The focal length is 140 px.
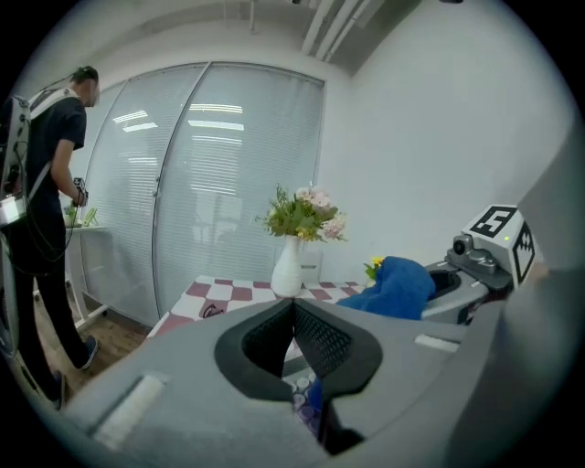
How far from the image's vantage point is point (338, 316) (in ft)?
0.24

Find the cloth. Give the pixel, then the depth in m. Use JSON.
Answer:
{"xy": [398, 284], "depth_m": 0.082}

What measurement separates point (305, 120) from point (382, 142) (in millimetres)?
616

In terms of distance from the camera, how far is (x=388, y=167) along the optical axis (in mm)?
603

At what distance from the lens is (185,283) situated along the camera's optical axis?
802 millimetres

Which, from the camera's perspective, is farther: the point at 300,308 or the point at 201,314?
the point at 201,314

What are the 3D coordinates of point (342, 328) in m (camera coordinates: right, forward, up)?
(0.026, 0.061, -0.050)

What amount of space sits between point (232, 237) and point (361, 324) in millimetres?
911

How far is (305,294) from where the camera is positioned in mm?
457

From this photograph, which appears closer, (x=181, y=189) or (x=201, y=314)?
(x=201, y=314)

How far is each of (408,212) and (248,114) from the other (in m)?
1.18

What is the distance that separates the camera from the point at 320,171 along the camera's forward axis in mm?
933

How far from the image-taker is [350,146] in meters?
0.92

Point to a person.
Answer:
(46, 183)

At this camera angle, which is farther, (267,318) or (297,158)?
(297,158)

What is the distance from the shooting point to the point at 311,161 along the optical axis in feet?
3.11

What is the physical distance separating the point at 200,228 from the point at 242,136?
2.282 feet

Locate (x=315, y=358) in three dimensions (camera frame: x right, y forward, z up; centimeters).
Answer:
(1.7, 7.4, -8.7)

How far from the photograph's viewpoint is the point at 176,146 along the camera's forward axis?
2.314 feet
